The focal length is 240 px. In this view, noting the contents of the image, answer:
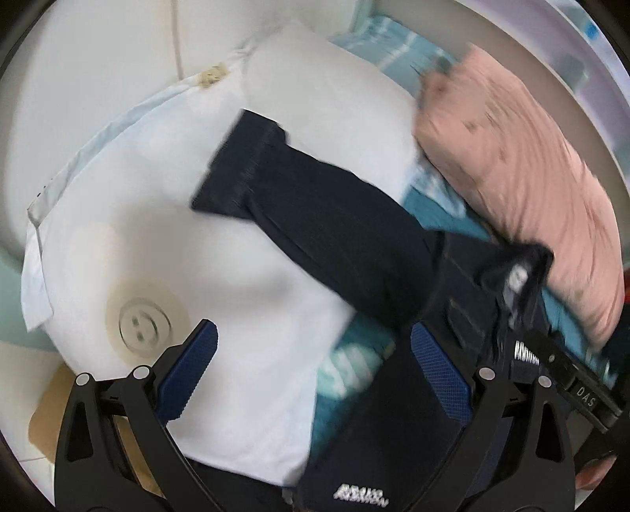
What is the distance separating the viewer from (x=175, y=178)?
21.6 cm

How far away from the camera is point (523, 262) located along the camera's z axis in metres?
0.390

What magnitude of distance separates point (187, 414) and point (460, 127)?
1.736 ft

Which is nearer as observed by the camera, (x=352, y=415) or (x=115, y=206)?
(x=115, y=206)

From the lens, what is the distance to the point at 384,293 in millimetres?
284

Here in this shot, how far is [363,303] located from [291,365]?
0.107 metres

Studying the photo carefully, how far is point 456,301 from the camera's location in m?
0.326

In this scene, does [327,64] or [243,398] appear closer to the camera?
[243,398]

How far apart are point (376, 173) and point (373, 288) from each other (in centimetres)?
15.2

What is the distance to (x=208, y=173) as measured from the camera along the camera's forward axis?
228 mm

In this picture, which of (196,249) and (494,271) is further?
(494,271)

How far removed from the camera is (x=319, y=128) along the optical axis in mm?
291

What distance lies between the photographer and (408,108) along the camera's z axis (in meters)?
0.355

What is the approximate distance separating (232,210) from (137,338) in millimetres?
155

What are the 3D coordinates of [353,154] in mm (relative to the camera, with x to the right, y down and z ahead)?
(49, -129, 298)

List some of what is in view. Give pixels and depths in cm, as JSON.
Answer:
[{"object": "white pillow", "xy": [158, 236], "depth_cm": 19.5}]

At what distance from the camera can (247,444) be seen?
175mm

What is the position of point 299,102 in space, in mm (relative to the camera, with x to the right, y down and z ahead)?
(-24, -211, 294)
